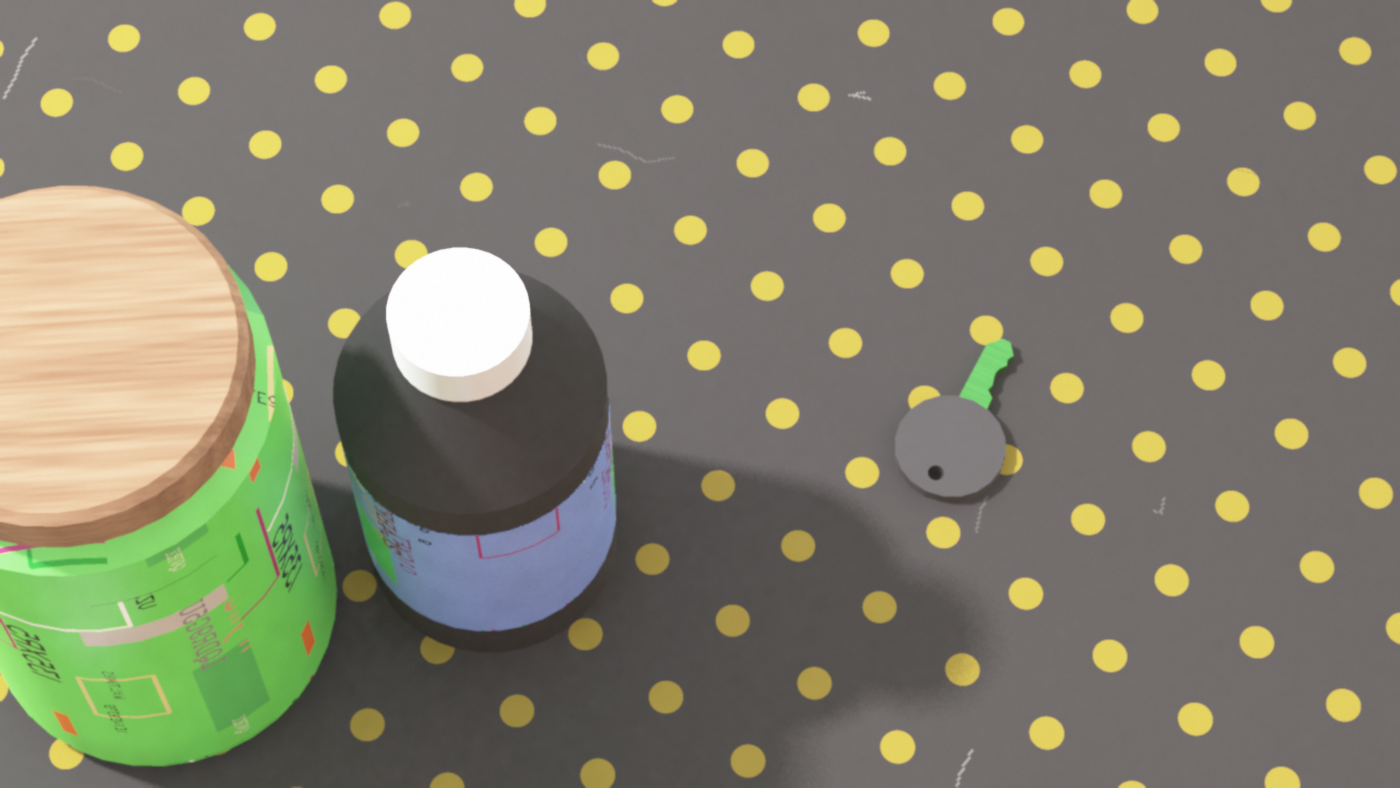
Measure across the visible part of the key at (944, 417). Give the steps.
Actual size ~ 2.3 cm
Opposite edges: (906, 415), (998, 422)
Size in the image = sqrt((998 - 906)**2 + (422 - 415)**2) = 92 px
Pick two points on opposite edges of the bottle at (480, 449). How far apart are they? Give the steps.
Actual size ~ 5.9 cm
Opposite edges: (346, 461), (611, 439)
Size in the image = sqrt((611 - 346)**2 + (461 - 439)**2) = 266 px
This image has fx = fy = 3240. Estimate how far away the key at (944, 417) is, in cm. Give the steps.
Depth = focal length * actual size / size in the image = 3240 * 2.3 / 92 = 81.0 cm
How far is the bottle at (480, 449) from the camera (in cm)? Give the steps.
Depth = focal length * actual size / size in the image = 3240 * 5.9 / 266 = 71.9 cm
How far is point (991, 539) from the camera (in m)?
0.796
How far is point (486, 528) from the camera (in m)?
0.714
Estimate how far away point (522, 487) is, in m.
0.705
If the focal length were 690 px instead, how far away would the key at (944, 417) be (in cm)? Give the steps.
Depth = focal length * actual size / size in the image = 690 * 2.3 / 92 = 17.2 cm
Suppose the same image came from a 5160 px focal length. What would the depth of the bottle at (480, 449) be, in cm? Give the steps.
Depth = focal length * actual size / size in the image = 5160 * 5.9 / 266 = 114.5 cm
